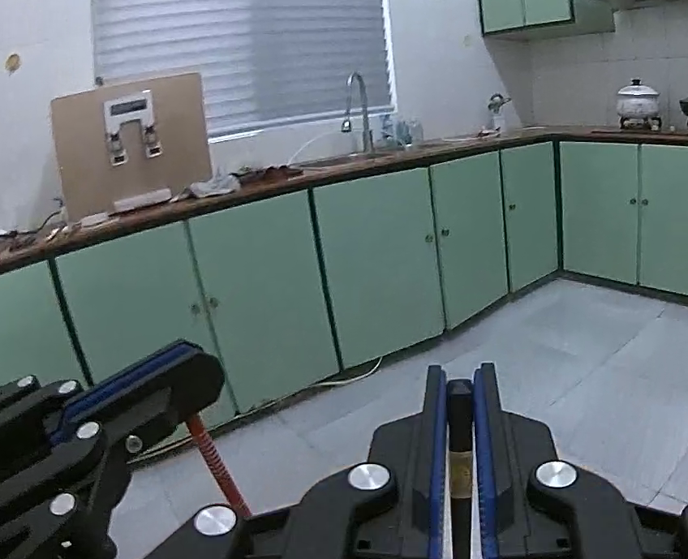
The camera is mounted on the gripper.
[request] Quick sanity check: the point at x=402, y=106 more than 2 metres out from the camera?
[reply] yep
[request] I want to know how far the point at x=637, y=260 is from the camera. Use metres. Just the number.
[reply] 2.06
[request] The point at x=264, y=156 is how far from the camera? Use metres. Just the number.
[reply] 2.09
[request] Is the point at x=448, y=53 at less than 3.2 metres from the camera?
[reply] yep
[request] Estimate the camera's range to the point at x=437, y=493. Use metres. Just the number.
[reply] 0.08
